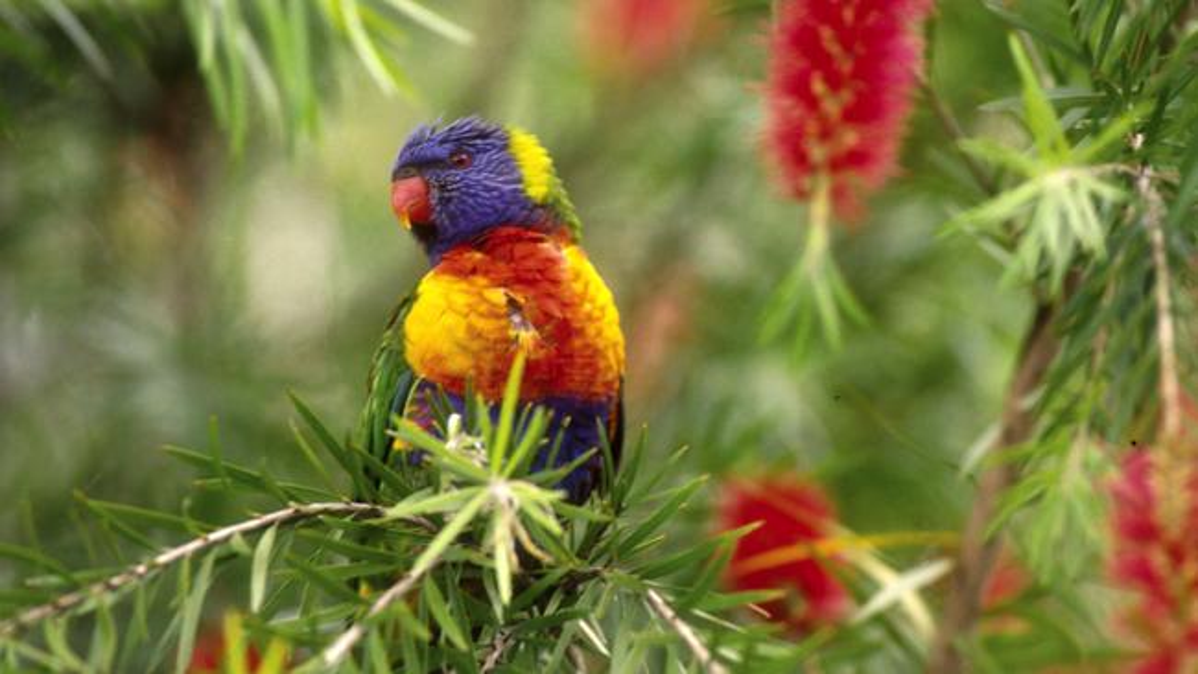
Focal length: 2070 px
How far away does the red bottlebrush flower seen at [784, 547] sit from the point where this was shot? 0.837 metres
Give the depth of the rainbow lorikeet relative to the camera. 0.806 metres
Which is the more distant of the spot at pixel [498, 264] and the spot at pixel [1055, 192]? The spot at pixel [498, 264]
